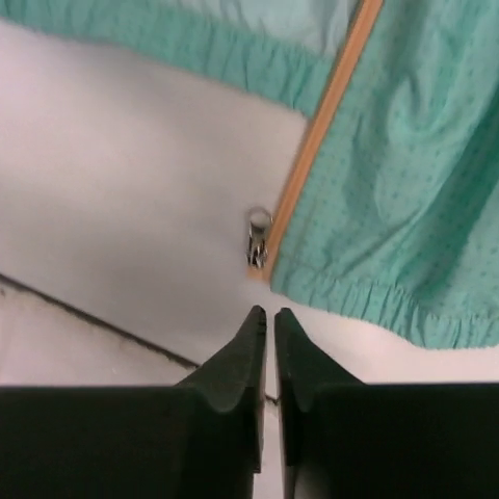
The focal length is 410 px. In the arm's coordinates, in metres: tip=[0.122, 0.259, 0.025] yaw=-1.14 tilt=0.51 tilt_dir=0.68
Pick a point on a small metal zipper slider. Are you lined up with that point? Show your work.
Small metal zipper slider: at (258, 237)
Spot straight below the gripper: (281, 277)
Offset right in the picture ≈ -0.010 m
Offset up in the picture ≈ 0.018 m
Picture right, in the arm's axes = (cos(yaw), sin(yaw)) = (cos(-1.14), sin(-1.14)) = (0.418, -0.909)
Picture up, in the arm's axes = (-sin(yaw), cos(yaw)) = (0.909, 0.418)
Move = offset right · picture right + offset up · picture up = -0.010 · (0.418, -0.909) + 0.018 · (0.909, 0.418) = (0.012, 0.017) m
Target = tip + move = (0.122, 0.259) + (0.012, 0.017) = (0.134, 0.276) m
Length of the move = √(0.012² + 0.017²) = 0.021 m
Lined up (within 0.02 m)? 0.021 ≥ 0.02, so no
